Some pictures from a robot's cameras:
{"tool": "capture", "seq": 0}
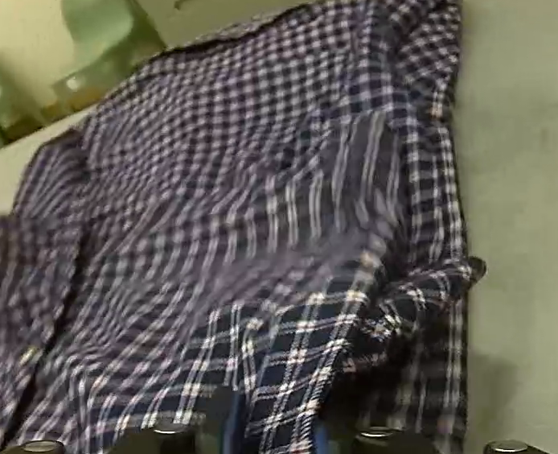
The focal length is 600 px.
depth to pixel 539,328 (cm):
18
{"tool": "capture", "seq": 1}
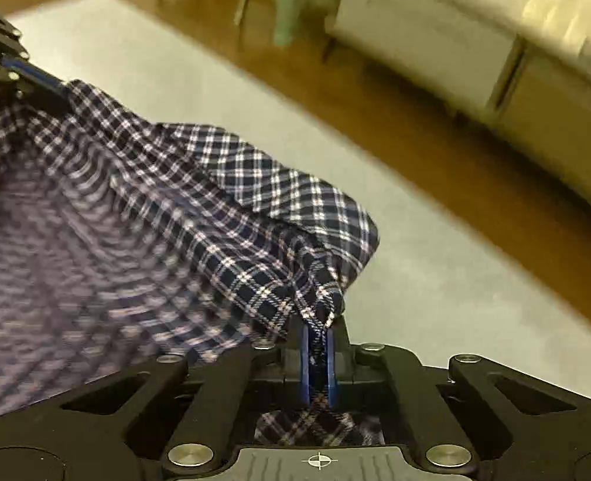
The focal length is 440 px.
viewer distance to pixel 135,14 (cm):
55
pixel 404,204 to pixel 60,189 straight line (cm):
26
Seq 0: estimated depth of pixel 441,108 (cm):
29
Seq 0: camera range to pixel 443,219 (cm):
23
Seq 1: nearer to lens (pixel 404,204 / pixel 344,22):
pixel 404,204
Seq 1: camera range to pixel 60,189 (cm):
25
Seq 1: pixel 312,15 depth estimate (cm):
156
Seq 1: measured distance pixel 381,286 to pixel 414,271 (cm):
3
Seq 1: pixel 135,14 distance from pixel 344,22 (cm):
93
